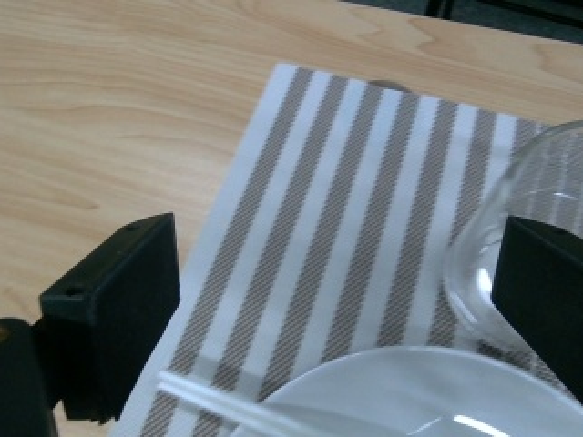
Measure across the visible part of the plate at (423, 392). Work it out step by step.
Real span ≈ 11.4 cm
Edge pixels: (277, 391), (556, 391)
Span in pixels = 556 - 277 = 279 px
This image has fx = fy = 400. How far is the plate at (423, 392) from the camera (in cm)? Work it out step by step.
Distance = focal length * real span / span in pixels = 400 * 11.4 / 279 = 16.3 cm
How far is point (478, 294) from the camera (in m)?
0.189
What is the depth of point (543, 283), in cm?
8.1
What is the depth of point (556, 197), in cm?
21.1
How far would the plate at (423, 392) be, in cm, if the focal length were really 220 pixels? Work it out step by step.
Distance = focal length * real span / span in pixels = 220 * 11.4 / 279 = 9.0 cm
